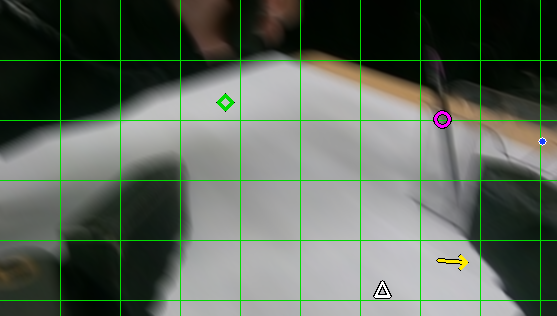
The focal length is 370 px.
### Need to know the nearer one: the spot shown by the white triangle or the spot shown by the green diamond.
The spot shown by the white triangle

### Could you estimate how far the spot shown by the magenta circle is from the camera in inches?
11.2 inches

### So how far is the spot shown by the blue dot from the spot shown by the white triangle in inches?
6.6 inches

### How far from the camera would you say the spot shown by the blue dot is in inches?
10.9 inches

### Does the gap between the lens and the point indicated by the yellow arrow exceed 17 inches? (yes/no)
No

